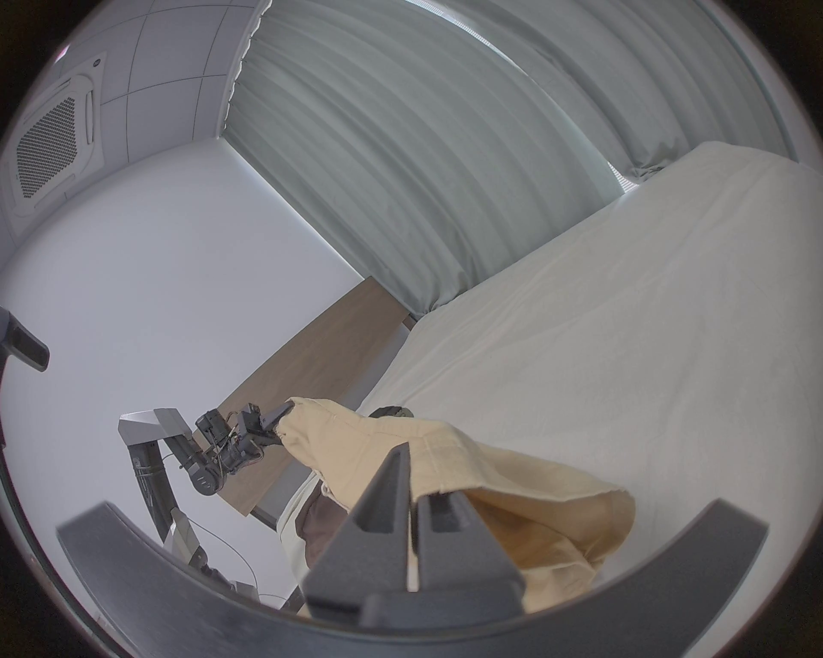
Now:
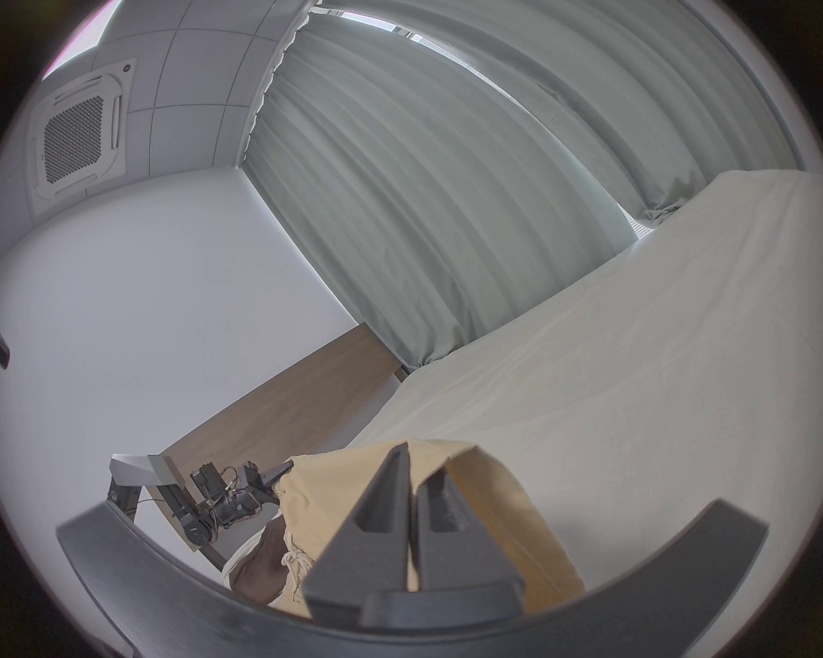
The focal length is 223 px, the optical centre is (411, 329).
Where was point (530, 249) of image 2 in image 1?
[527, 200]
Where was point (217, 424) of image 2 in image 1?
[249, 387]
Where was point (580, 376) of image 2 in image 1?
[577, 299]
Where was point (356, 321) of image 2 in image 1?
[362, 276]
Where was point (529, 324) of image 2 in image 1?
[529, 266]
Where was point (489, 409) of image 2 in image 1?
[507, 332]
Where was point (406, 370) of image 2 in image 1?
[414, 318]
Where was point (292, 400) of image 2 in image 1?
[316, 354]
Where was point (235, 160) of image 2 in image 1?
[216, 130]
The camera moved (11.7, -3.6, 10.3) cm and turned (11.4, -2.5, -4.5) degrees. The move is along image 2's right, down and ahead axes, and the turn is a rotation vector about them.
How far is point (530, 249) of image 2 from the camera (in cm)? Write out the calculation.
In image 1: (527, 200)
Lens distortion: too large to triangulate
Depth: about 84.5 cm
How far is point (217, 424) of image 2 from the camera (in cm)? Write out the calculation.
In image 1: (249, 387)
Lens distortion: too large to triangulate
Depth: about 72.5 cm
